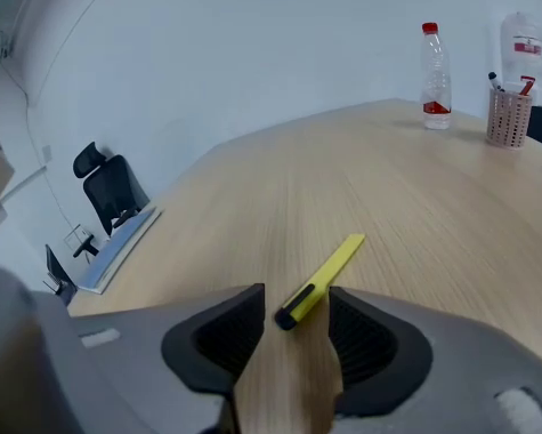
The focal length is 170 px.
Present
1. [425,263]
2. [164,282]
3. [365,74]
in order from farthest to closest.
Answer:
[365,74]
[164,282]
[425,263]

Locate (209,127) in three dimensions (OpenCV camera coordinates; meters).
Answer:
(-0.341, -0.470, 0.846)

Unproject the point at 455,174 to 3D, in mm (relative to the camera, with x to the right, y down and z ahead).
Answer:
(233, -51, 141)

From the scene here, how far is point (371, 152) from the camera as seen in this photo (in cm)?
25.4

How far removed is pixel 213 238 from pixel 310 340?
0.166 m

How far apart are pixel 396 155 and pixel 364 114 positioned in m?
0.370

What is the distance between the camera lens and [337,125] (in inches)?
17.88

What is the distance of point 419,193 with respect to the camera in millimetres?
147

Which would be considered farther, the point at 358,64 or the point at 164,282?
the point at 358,64

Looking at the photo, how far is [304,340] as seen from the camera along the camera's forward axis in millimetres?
98

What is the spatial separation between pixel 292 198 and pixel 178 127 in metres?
0.960

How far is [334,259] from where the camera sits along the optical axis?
0.130 meters

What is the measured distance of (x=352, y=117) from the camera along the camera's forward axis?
48.9 cm

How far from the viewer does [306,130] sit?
1.652 ft

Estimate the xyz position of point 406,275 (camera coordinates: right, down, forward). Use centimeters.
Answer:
(9.6, 4.5, 9.9)

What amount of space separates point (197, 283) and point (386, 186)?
23.8 cm

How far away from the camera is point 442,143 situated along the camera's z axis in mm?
198

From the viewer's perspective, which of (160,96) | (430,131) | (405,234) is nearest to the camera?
(405,234)

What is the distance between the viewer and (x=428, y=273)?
9.1cm

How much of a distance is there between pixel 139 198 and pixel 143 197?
0.030 metres

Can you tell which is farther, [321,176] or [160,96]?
[160,96]

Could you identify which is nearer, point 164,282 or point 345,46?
point 164,282

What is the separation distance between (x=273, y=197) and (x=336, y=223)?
11.0 cm
